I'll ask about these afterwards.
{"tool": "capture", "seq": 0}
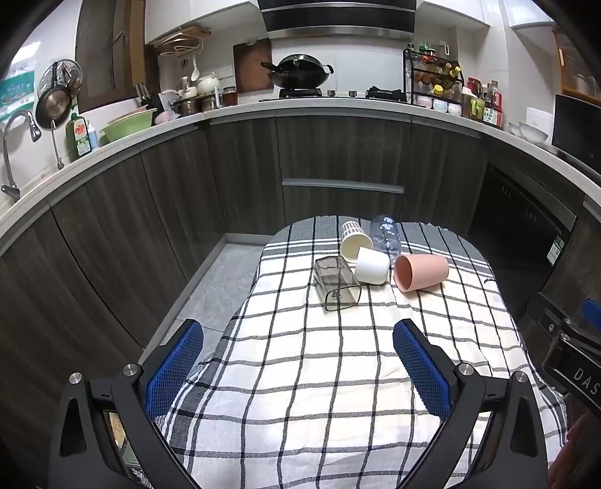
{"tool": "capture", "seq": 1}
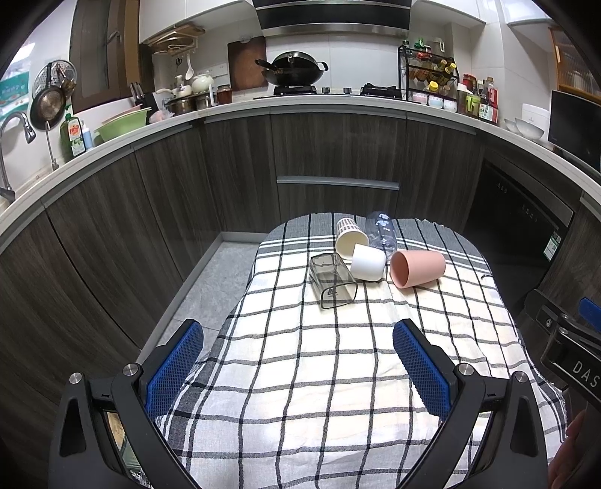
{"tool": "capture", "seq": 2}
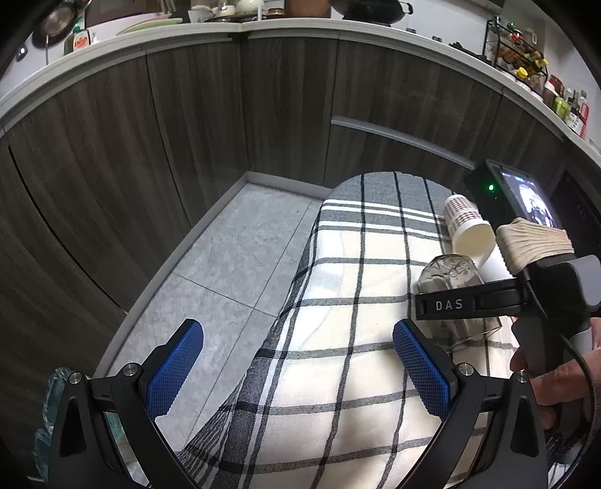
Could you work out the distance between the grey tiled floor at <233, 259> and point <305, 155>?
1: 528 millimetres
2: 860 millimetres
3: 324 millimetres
1

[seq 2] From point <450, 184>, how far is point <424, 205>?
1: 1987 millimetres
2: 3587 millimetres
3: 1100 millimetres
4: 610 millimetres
4

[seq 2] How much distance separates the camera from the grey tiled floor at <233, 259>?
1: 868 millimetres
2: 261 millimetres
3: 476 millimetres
1

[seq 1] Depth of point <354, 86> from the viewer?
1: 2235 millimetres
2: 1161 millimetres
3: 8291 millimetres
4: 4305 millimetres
2

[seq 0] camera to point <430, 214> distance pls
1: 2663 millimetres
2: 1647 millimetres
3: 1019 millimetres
3

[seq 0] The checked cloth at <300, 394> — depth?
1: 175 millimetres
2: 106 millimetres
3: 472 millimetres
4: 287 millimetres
4

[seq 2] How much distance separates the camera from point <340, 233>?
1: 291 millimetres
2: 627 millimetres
1

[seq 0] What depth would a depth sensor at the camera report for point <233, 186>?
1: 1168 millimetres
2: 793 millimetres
1

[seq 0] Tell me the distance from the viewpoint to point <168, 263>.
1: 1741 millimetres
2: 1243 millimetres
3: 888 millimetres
3

